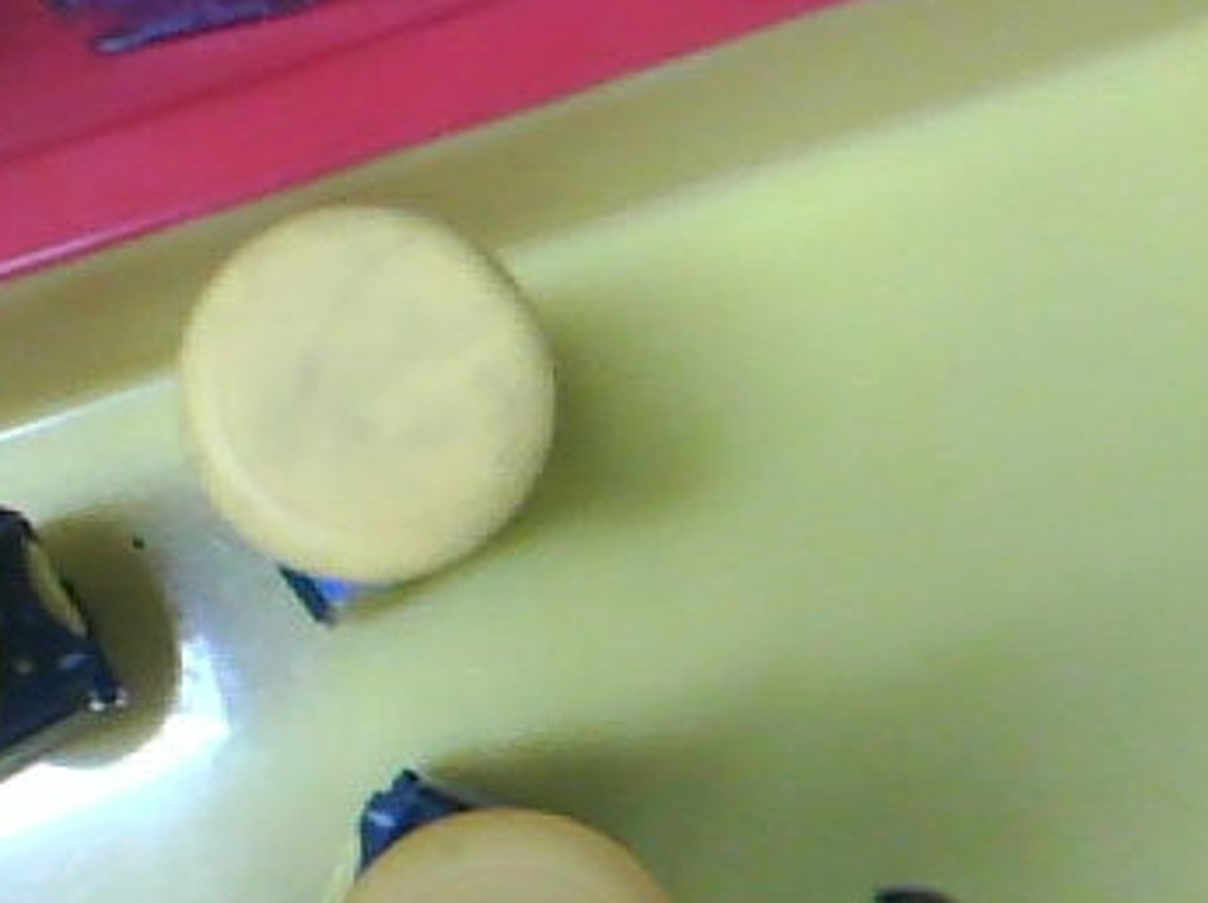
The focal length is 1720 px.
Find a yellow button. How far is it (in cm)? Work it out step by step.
Location: (362, 358)
Opposite edges: (365, 208), (365, 582)
Size in pixels = 582 - 208 = 374 px
Actual size ~ 3.8 cm
Depth = focal length * actual size / size in pixels = 1720 * 3.8 / 374 = 17.5 cm
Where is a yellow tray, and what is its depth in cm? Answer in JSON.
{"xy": [1045, 526], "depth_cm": 25.2}
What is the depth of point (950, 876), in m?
0.249
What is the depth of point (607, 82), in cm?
22.1
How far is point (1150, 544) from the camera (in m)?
0.252
